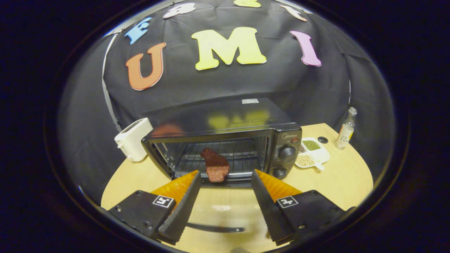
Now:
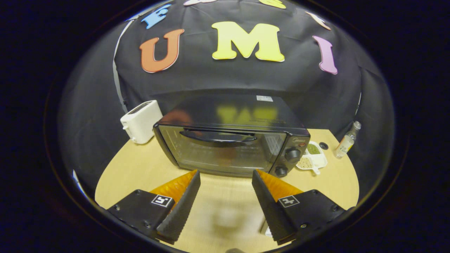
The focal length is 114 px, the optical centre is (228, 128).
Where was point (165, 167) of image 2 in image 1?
[162, 181]
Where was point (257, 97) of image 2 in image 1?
[243, 100]
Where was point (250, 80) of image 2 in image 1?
[236, 86]
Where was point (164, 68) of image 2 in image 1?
[152, 85]
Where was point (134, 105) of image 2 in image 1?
[127, 124]
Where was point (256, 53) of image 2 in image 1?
[237, 58]
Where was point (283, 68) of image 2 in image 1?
[266, 69]
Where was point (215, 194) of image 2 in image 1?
[215, 205]
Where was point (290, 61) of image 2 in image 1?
[272, 61]
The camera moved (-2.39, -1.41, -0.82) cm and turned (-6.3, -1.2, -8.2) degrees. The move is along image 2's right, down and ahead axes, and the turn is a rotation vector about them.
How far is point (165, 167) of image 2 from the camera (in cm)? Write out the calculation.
In image 1: (162, 181)
Lens distortion: too large to triangulate
Depth ≈ 33.2 cm
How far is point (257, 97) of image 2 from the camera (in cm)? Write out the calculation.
In image 1: (243, 100)
Lens distortion: too large to triangulate
Depth ≈ 35.5 cm
